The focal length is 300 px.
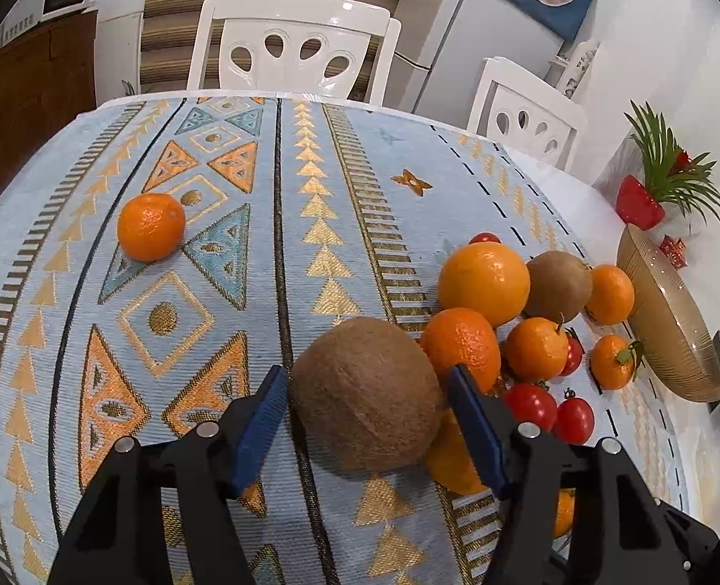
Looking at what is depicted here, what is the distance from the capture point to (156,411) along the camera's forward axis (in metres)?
0.11

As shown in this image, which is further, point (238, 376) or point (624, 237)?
point (624, 237)

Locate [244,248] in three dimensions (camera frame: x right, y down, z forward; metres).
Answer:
(-0.070, -0.027, 0.174)

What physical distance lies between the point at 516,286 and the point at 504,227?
154 millimetres

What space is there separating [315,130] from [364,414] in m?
0.30

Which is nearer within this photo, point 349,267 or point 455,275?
point 455,275

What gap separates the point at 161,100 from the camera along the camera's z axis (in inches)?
11.03

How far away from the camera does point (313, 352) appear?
10.4cm

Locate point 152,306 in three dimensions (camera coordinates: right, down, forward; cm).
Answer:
(-10.9, 0.7, 13.4)

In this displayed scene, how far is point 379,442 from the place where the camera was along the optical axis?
0.304 ft

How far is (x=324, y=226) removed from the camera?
20.4 centimetres

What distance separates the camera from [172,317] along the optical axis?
0.14 meters

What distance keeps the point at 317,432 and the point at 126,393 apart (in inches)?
3.64

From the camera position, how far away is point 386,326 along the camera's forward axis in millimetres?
113

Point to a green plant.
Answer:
(665, 165)

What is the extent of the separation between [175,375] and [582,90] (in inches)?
42.60

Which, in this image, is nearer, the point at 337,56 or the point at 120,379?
the point at 120,379

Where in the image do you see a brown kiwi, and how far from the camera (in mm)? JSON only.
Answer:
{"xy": [367, 398], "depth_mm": 93}

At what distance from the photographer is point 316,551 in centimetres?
9.0
